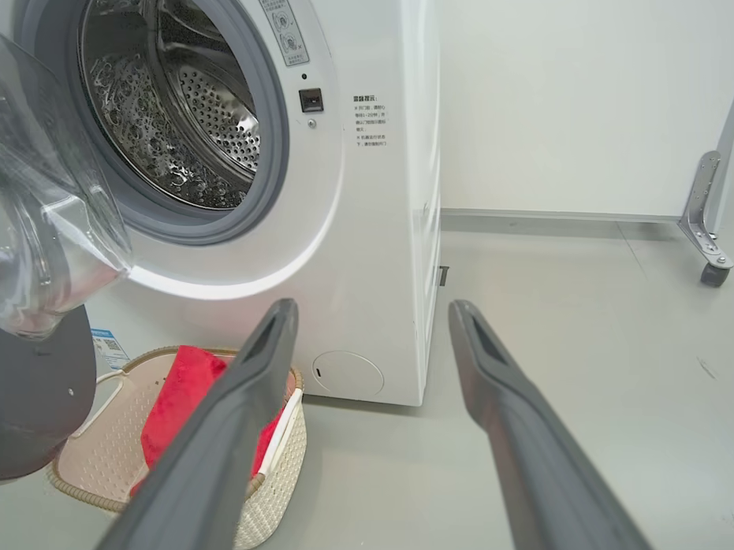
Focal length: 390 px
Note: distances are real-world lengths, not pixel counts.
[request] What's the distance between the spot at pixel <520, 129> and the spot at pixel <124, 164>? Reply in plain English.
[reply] The estimated distance from the spot at pixel <124, 164> to the spot at pixel <520, 129> is 30.3 inches.
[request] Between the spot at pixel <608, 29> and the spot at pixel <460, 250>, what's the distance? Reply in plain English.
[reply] The spot at pixel <460, 250> lies at a distance from the spot at pixel <608, 29> of about 20.6 inches.
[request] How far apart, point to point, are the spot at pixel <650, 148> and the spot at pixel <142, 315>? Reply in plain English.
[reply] Going straight from the spot at pixel <650, 148> to the spot at pixel <142, 315> covers 40.6 inches.
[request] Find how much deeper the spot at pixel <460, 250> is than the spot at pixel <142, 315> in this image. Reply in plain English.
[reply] The distance from the camera to the spot at pixel <460, 250> minus the distance to the spot at pixel <142, 315> comes out to 17.2 inches.
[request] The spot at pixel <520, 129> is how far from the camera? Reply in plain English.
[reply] The distance between the camera and the spot at pixel <520, 129> comes out to 34.3 inches.
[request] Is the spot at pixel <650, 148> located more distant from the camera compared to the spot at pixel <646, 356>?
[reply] Yes.
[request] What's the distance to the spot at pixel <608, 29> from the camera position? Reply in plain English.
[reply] The estimated depth of the spot at pixel <608, 29> from the camera is 29.0 inches.
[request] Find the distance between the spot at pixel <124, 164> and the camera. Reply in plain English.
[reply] The camera depth at the spot at pixel <124, 164> is 21.3 inches.
